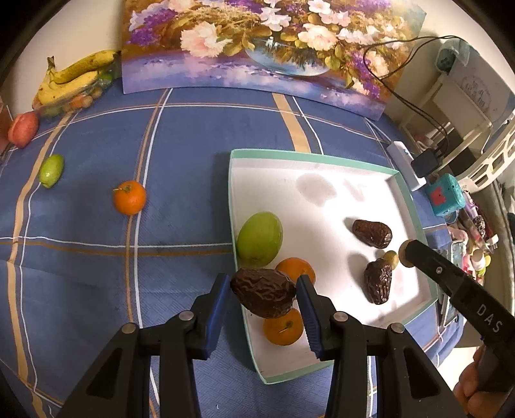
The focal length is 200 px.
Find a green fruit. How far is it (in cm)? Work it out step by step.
Location: (260, 238)
Opposite edges: (237, 239), (282, 239)
Size in pixels = 282 - 237 = 45 px
Real size ≈ 3.9 cm
Depth = focal length * real size / size in pixels = 200 * 3.9 / 45 = 17.3 cm
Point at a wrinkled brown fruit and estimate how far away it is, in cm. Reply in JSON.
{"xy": [265, 291], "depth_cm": 11.4}
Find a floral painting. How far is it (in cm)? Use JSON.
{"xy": [312, 61], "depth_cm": 26.8}
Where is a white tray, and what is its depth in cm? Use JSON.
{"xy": [317, 195], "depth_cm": 24.0}
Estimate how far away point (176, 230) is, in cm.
18.3
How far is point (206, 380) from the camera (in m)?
0.134
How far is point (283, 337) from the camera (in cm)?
14.3
